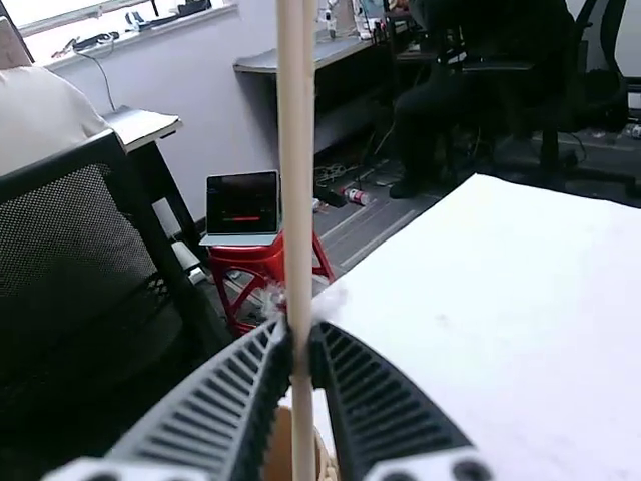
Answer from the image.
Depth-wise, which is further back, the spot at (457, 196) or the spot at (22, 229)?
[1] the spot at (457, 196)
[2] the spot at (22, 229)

[1] the spot at (457, 196)

